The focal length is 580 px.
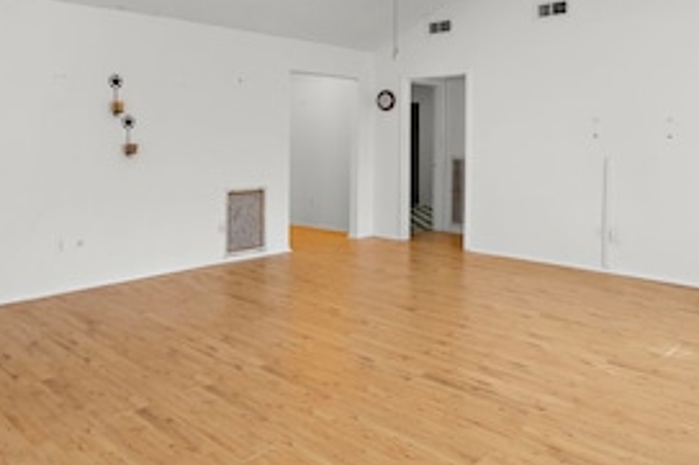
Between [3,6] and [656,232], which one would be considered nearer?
[3,6]

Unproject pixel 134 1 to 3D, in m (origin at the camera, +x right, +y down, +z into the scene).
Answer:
(-1.93, -2.07, 4.69)

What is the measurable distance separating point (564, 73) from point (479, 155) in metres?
1.24

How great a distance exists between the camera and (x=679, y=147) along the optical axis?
5680 millimetres

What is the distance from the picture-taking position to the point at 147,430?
2754 mm

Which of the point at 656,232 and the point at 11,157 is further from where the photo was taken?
the point at 656,232

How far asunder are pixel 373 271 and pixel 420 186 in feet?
12.4

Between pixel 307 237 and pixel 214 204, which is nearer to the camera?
pixel 214 204

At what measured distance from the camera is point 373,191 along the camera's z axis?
7.83 m

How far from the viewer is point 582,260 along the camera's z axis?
6.34m

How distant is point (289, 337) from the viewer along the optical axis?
13.2 feet

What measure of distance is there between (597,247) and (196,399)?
453 centimetres

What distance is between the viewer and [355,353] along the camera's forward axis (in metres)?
3.80

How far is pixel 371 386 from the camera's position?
3.34 m

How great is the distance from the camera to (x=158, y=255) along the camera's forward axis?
556 centimetres

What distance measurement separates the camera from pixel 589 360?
3.91m

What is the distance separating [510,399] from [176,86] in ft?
13.0

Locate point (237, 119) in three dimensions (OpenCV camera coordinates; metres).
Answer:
(-1.25, -1.26, 6.07)

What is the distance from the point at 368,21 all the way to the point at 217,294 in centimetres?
358

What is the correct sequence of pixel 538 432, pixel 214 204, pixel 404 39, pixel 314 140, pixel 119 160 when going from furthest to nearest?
pixel 314 140 → pixel 404 39 → pixel 214 204 → pixel 119 160 → pixel 538 432

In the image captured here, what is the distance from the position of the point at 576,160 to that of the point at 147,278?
14.4 feet

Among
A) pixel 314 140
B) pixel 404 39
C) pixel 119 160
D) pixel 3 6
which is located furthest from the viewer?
pixel 314 140

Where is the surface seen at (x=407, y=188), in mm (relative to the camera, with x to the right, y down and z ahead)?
(661, -648, 7639)
